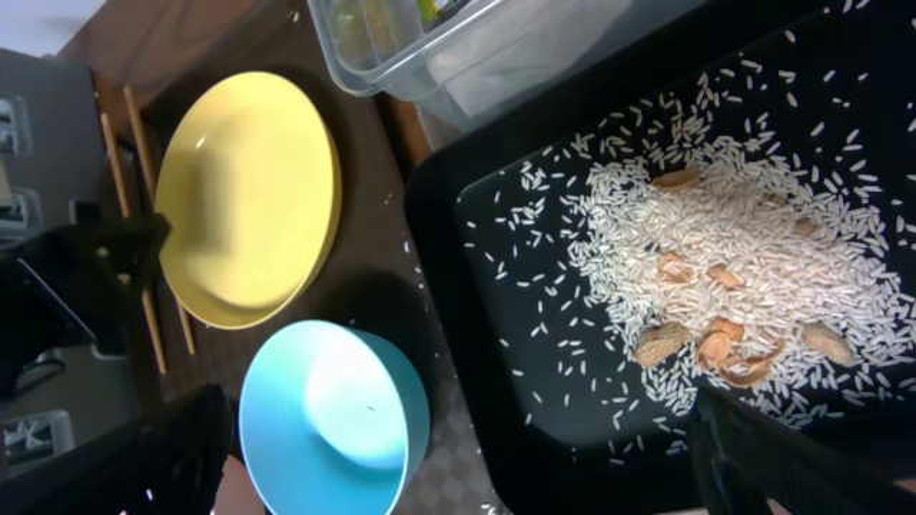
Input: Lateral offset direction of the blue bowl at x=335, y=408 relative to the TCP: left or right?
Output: left
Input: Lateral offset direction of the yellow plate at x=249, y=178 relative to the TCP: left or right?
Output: left
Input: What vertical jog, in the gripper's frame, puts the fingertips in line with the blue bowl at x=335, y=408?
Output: down by 0.142 m
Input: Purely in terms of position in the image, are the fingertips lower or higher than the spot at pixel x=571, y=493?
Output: higher
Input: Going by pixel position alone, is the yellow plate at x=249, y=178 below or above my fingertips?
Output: above
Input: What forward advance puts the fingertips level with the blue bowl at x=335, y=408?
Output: 0.158 m
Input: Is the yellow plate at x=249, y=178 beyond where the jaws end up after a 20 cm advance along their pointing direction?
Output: yes
